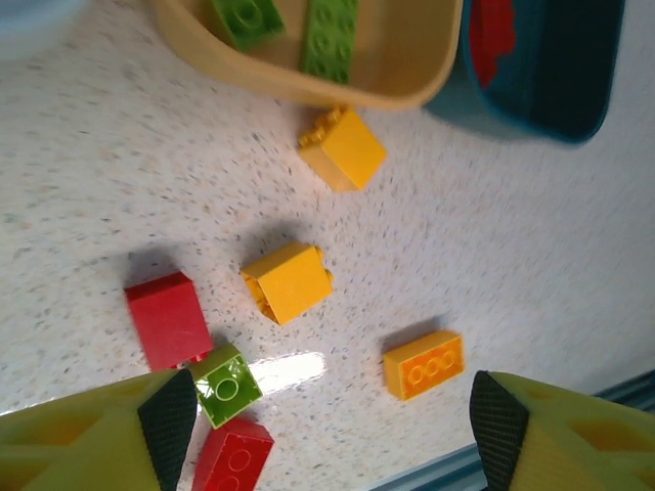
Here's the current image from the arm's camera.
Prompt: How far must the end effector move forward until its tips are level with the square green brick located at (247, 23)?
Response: I'd say 17.1 cm.

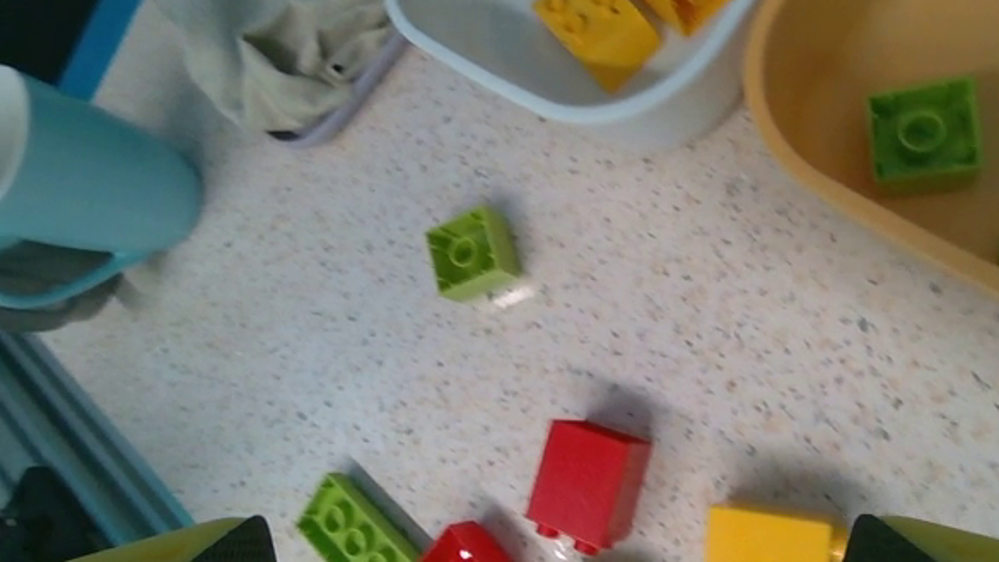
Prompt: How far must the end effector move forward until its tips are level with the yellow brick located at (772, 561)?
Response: I'd say 8.4 cm.

